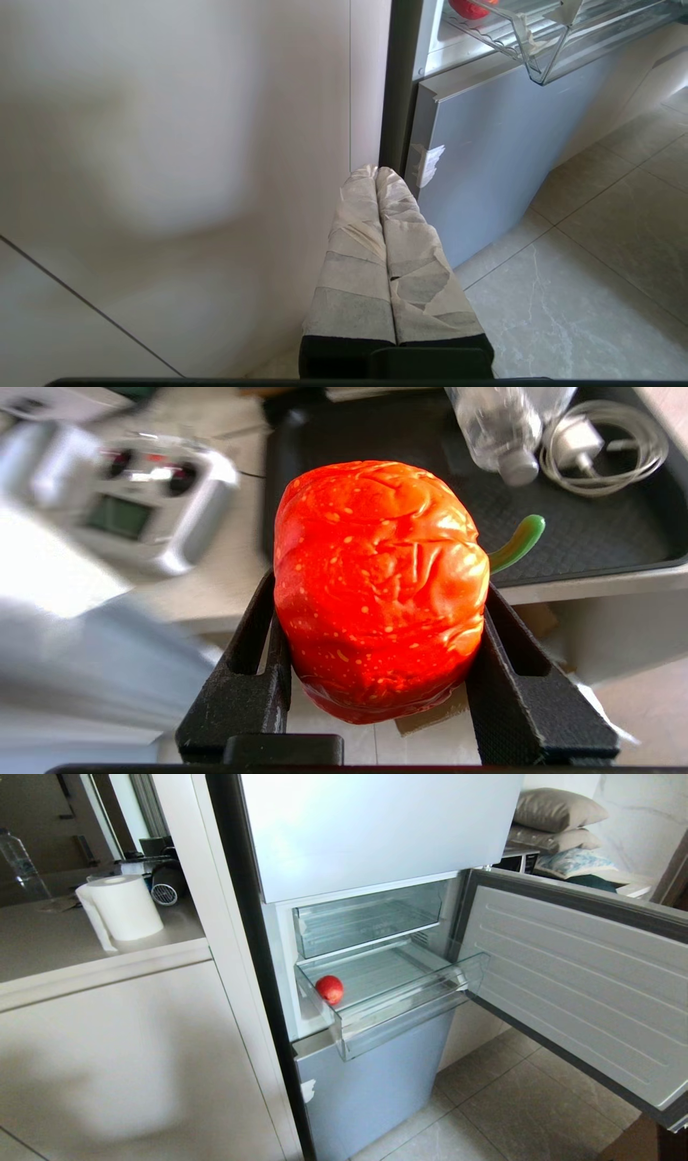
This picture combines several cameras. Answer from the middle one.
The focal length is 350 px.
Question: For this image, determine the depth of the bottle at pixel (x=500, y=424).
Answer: 0.334 meters

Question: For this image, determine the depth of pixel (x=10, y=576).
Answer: 0.161 meters

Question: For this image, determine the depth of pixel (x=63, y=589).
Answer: 0.191 meters

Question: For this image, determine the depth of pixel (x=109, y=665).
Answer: 0.239 meters

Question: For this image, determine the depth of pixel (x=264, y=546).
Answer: 0.400 meters

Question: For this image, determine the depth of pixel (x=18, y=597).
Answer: 0.165 meters

